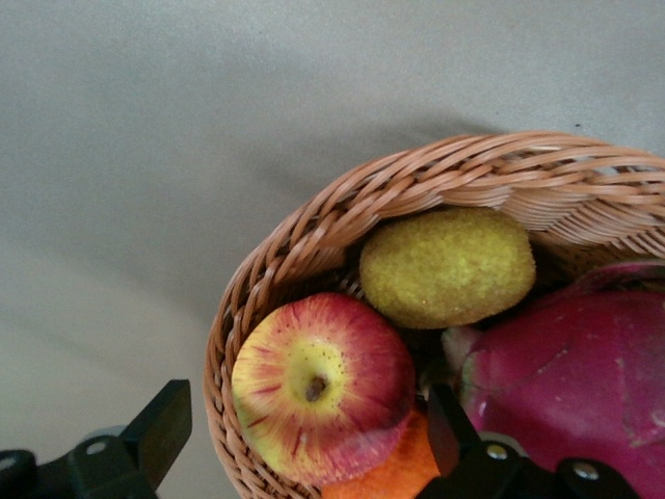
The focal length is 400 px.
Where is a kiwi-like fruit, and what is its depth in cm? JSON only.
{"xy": [447, 266], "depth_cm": 14.3}
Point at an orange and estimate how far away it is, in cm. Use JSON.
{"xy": [379, 481], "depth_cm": 15.5}
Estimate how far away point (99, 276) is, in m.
0.249
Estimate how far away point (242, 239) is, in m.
0.226
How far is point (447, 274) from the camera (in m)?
0.143
